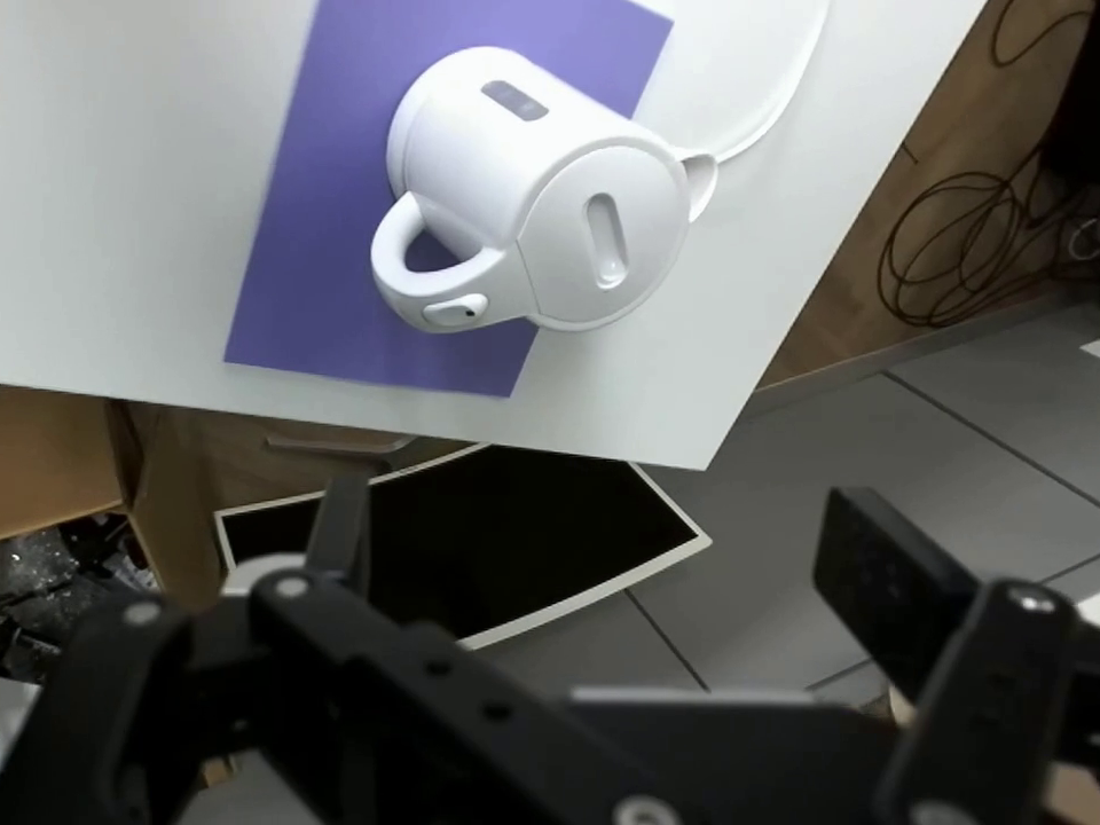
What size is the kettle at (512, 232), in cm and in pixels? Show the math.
True size ~ 15.2 cm
Opposite edges: (462, 331), (584, 93)
Size in pixels = sqrt((584 - 462)**2 + (331 - 93)**2) = 267 px
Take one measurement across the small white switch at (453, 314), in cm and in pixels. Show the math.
True size ~ 3.4 cm
Opposite edges: (429, 321), (486, 306)
Size in pixels = sqrt((486 - 429)**2 + (321 - 306)**2) = 59 px
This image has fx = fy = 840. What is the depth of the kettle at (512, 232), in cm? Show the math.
Distance = focal length * true size / size in pixels = 840 * 15.2 / 267 = 47.8 cm
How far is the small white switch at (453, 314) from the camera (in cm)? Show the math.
Distance = focal length * true size / size in pixels = 840 * 3.4 / 59 = 48.4 cm
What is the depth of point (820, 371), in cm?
203.4
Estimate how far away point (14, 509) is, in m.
0.928
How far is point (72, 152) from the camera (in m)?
0.509
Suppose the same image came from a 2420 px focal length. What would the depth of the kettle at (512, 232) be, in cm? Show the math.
Distance = focal length * true size / size in pixels = 2420 * 15.2 / 267 = 137.8 cm
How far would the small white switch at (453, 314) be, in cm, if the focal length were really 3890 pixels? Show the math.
Distance = focal length * true size / size in pixels = 3890 * 3.4 / 59 = 224.2 cm
